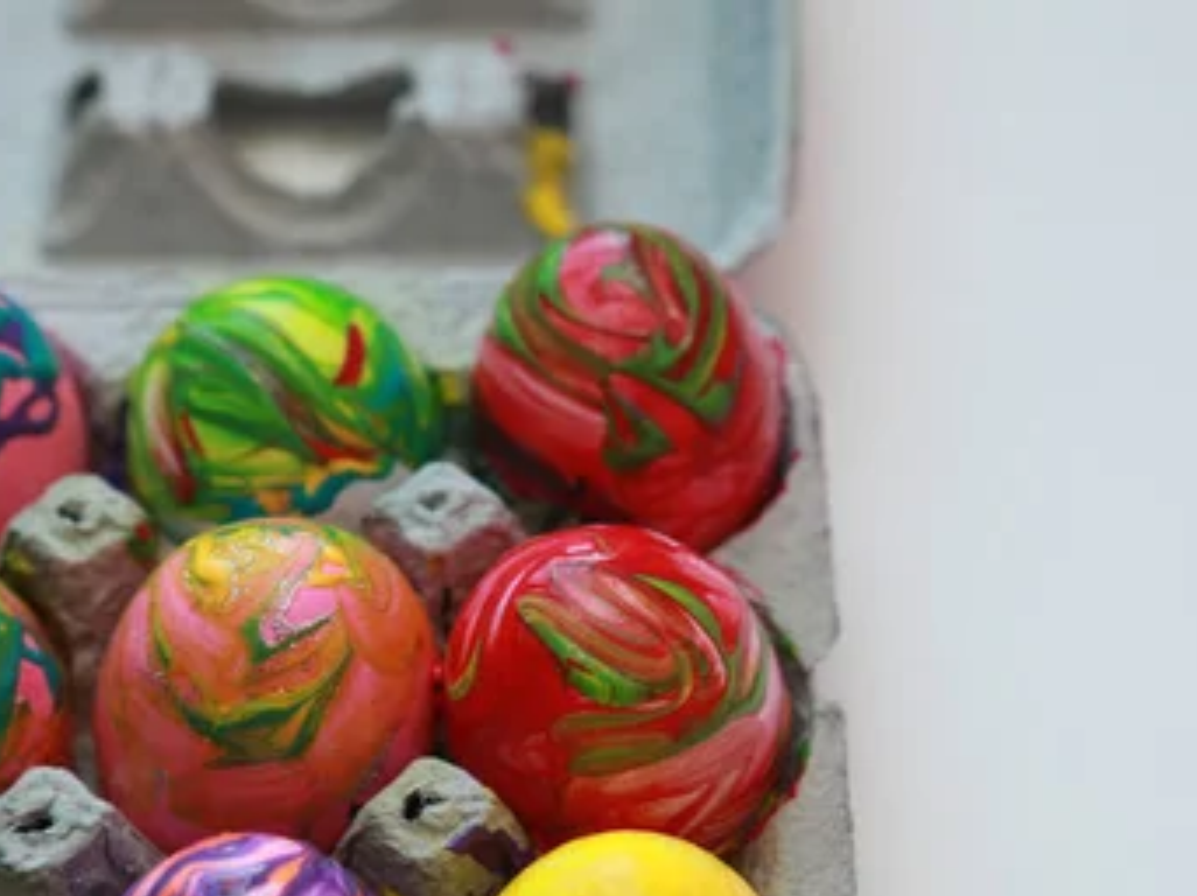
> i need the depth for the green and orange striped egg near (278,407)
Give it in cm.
about 48.8 cm
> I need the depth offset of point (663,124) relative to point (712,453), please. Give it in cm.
about 9.7 cm
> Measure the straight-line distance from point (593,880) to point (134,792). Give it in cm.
about 6.9 cm
